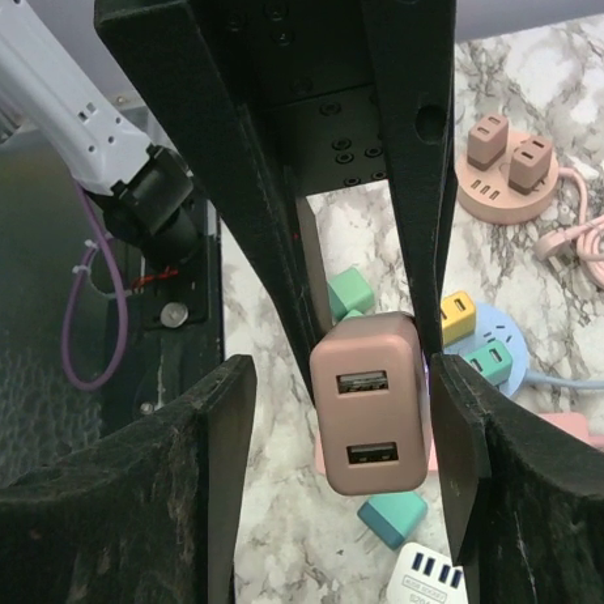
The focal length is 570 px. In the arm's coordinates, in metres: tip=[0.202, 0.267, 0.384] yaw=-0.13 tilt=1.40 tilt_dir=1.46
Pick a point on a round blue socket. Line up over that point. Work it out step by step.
Round blue socket: pixel (494, 326)
Spot straight below the gripper: (344, 363)
Offset right in the picture ~ 0.089 m
Offset up in the picture ~ 0.175 m
Picture right, in the arm's axes = (cos(yaw), sin(yaw)) = (cos(-0.13), sin(-0.13)) = (0.992, -0.130)
Picture up, in the arm's axes = (-sin(yaw), cos(yaw)) = (0.130, 0.992)
Move = offset right * picture right + offset up * picture up = 0.089 * (0.992, -0.130) + 0.175 * (0.130, 0.992) = (0.111, 0.162) m
Target = tip + move = (0.202, 0.267) + (0.111, 0.162) = (0.313, 0.429) m
Length of the move = sqrt(0.111**2 + 0.162**2) = 0.196 m
Lined up before the move (within 0.02 m)? 0.196 >= 0.02, so no
